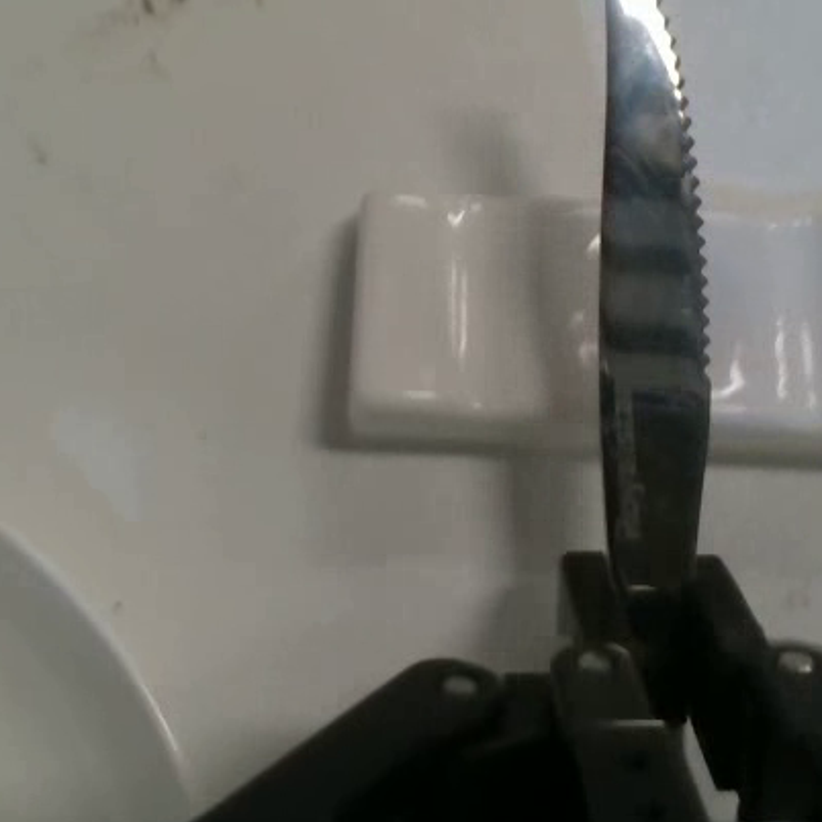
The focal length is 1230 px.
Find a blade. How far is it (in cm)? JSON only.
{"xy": [653, 268], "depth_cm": 16.9}
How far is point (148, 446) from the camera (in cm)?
21.4
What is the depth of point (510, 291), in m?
0.209
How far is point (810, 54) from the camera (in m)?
0.240
